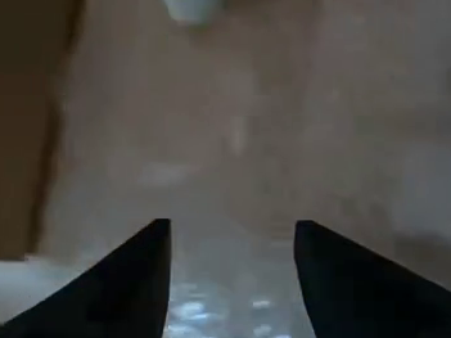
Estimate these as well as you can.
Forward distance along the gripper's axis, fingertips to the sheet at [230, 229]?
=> 35 millimetres
